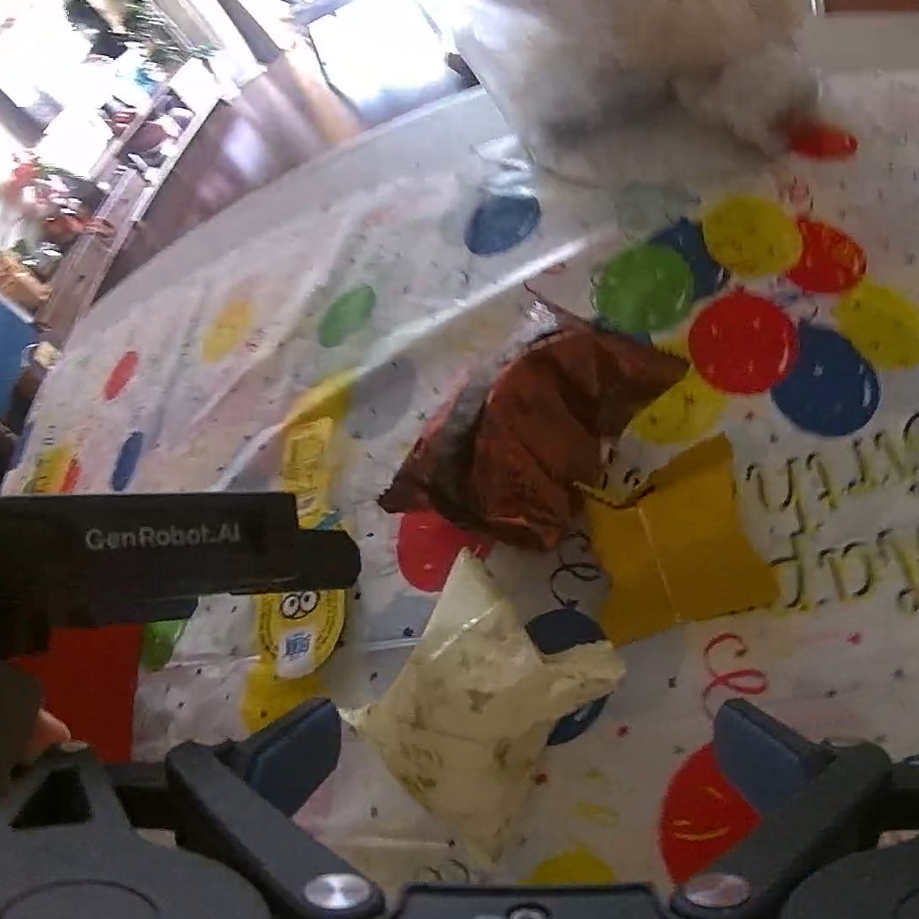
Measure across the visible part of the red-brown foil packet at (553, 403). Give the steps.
Real size ≈ 7.8 cm
Endpoints: (464, 530), (606, 329)
Size in the image = √((606 − 464)² + (530 − 329)²) = 246 px
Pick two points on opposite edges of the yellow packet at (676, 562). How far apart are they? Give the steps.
Real size ≈ 4.6 cm
Endpoints: (647, 479), (697, 620)
Size in the image = √((697 − 647)² + (620 − 479)²) = 150 px
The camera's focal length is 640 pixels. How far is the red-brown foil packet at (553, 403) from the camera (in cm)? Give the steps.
Depth = focal length × real size / size in the image = 640 × 7.8 / 246 = 20.3 cm
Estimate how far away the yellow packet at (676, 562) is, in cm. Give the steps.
Depth = focal length × real size / size in the image = 640 × 4.6 / 150 = 19.6 cm
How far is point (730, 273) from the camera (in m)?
0.24
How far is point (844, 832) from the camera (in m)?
0.07
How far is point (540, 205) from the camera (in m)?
0.30
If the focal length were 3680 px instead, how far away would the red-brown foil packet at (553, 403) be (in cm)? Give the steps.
Depth = focal length × real size / size in the image = 3680 × 7.8 / 246 = 116.7 cm
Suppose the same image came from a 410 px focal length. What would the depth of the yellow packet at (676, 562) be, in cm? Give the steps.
Depth = focal length × real size / size in the image = 410 × 4.6 / 150 = 12.6 cm
